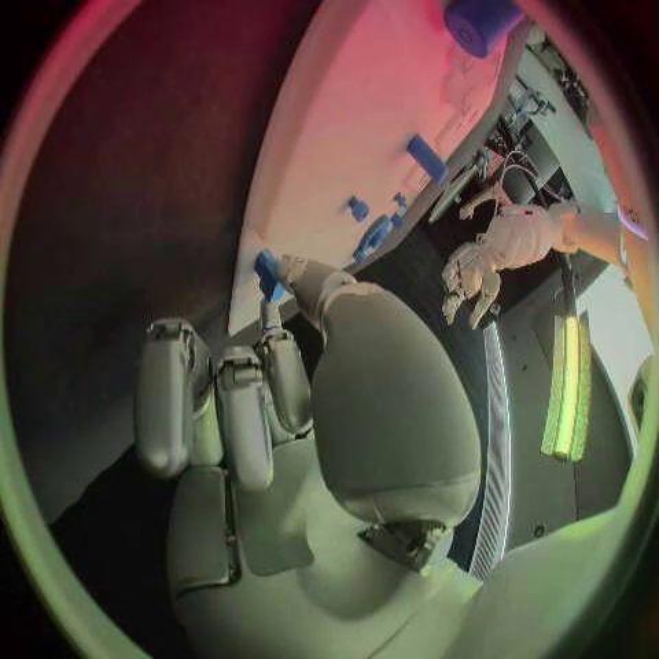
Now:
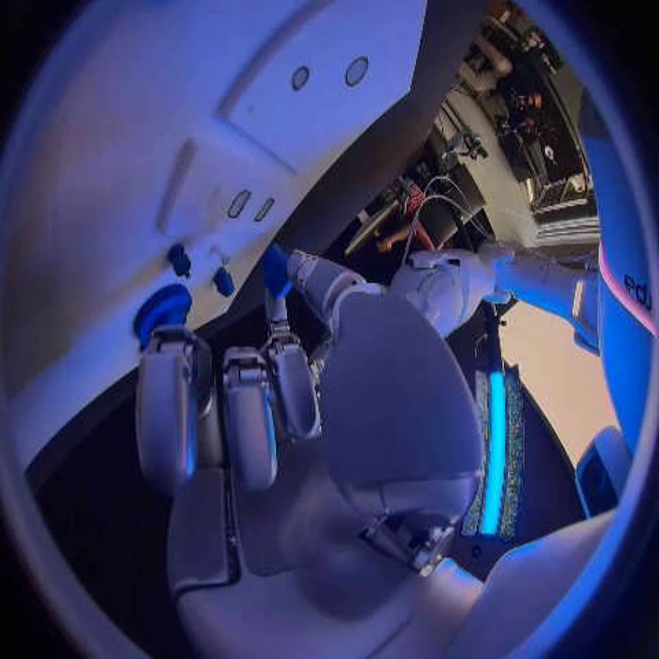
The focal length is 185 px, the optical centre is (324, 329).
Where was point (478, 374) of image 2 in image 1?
[556, 318]
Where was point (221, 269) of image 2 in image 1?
[396, 214]
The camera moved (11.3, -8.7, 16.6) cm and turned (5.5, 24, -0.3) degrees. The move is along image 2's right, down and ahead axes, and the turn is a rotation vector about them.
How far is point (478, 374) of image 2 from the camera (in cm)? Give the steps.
Same point in image 1: (556, 318)
Lens distortion: too large to triangulate
Depth by eye ≈ 43.9 cm
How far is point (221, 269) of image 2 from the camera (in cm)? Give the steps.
Same point in image 1: (396, 214)
Lens distortion: too large to triangulate
Depth by eye ≈ 18.9 cm
